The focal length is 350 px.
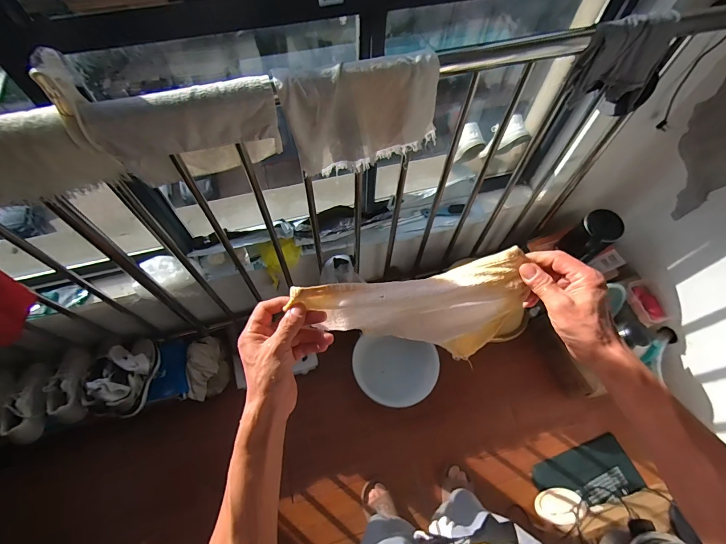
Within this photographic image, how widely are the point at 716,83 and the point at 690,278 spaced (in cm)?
61.8

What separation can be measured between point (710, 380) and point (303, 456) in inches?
58.69

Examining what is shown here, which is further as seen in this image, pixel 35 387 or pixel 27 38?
pixel 35 387

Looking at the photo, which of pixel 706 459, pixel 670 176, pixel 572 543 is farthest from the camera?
pixel 670 176

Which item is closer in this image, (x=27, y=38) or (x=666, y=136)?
(x=27, y=38)

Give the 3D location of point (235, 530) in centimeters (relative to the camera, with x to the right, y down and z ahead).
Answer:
(-12.1, 24.6, 33.6)

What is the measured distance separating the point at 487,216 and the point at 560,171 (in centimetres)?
28.5

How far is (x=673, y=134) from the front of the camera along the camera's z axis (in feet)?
3.65

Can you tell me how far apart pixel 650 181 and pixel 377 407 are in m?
1.27

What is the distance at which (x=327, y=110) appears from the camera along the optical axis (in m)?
0.68

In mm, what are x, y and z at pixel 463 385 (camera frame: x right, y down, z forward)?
(406, 457, 1421)

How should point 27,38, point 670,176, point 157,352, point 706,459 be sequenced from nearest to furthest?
point 706,459 < point 27,38 < point 670,176 < point 157,352

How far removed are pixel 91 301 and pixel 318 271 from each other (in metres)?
0.74

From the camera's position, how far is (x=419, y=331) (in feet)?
1.95

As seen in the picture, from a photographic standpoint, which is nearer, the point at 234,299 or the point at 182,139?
the point at 182,139

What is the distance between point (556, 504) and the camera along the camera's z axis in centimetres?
119.2

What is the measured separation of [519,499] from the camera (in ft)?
4.21

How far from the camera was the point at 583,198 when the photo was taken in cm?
142.2

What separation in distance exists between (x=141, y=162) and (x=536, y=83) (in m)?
1.23

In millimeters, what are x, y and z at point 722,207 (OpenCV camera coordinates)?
(1096, -196, 1075)

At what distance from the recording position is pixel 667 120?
3.613ft

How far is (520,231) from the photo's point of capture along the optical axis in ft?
4.80

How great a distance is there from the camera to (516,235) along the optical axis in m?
1.48
